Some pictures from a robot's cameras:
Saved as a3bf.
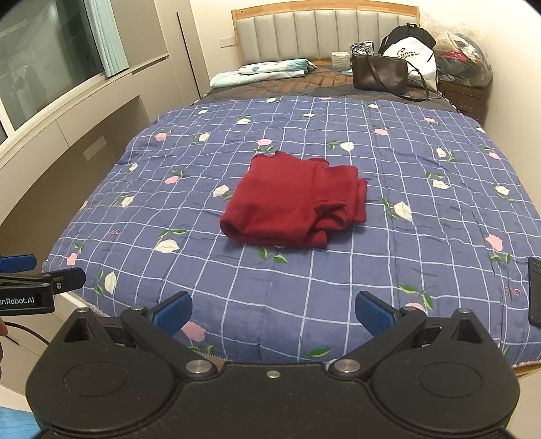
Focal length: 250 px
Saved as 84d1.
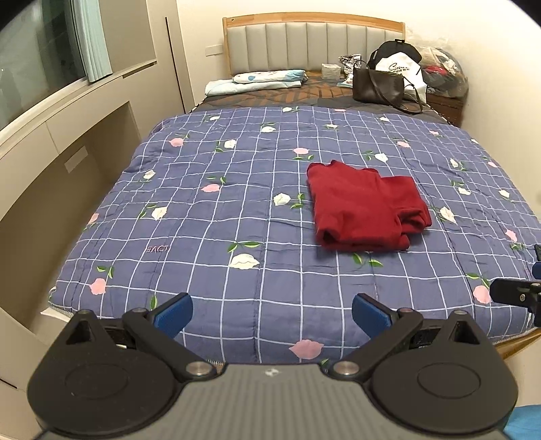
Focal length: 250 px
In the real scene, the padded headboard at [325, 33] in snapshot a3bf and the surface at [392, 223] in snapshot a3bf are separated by 72.3 inches, point to point.
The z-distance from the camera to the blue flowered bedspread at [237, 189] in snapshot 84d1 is 26.0 inches.
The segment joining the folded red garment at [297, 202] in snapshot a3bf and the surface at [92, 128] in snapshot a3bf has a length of 80.0 inches.
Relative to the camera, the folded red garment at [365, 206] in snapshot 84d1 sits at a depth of 19.6 inches.
